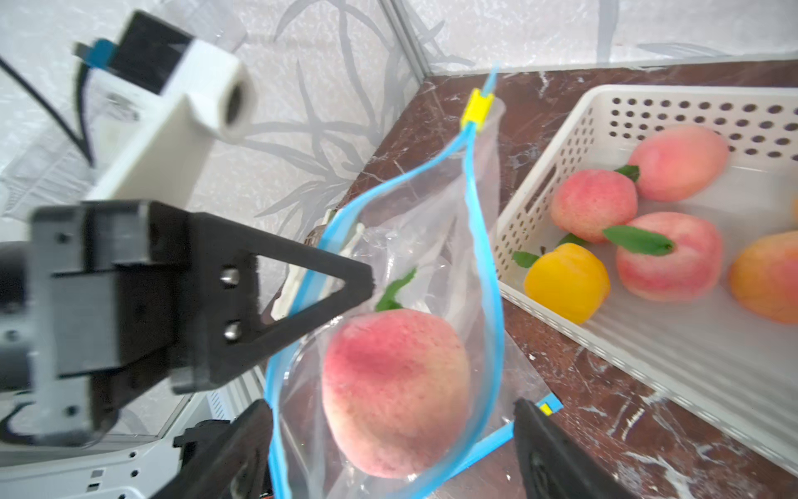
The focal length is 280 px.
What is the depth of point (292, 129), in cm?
58.4
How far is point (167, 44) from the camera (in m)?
0.116
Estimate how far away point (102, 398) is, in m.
0.083
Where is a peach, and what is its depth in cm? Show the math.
Pixel: (395, 388)
Endpoints: (322, 402), (471, 385)
Size in pixels = sqrt((471 - 322)**2 + (402 - 385)**2) = 150 px
Actual size ~ 6.8 cm
Depth = focal length * actual size / size in pixels = 280 * 6.8 / 150 = 12.7 cm
